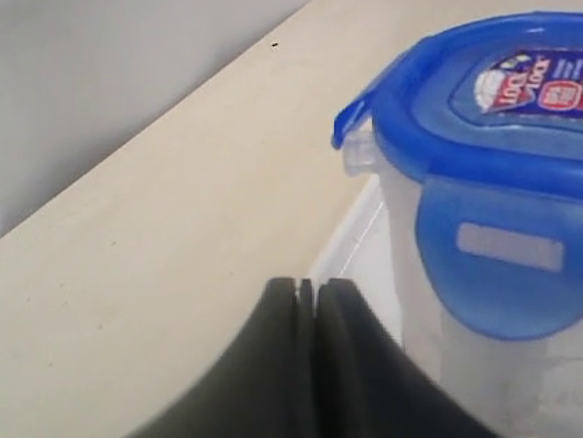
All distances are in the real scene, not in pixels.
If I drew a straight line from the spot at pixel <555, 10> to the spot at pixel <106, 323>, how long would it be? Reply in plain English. I'd say 20.0 inches.
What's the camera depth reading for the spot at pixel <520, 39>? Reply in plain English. About 6.4 inches.
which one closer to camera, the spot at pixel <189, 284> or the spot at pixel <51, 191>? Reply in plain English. Going with the spot at pixel <189, 284>.
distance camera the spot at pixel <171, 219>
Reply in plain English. Approximately 17.0 inches.
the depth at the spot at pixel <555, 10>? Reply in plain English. Roughly 25.1 inches.
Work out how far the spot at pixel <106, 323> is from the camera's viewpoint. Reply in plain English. Maybe 14.3 inches.
